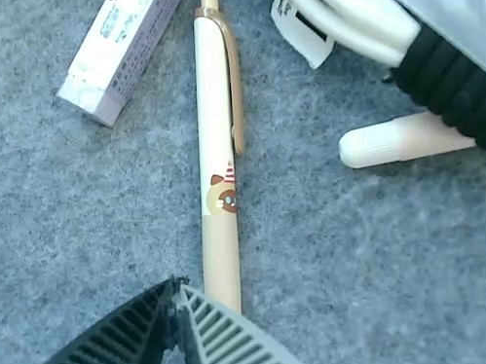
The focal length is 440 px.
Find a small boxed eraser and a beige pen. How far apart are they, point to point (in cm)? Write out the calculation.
Small boxed eraser: at (122, 47), depth: about 13.9 cm
Beige pen: at (218, 175), depth: about 13.4 cm
Difference across the image: about 5.1 cm
Depth difference = 13.9 - 13.4 = 0.5 cm
Straight-line distance = sqrt(difference across the image^2 + depth difference^2) = sqrt(5.1^2 + 0.5^2) = 5.1 cm
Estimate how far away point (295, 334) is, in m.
0.130
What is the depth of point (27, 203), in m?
0.154
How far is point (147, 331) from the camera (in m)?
0.104
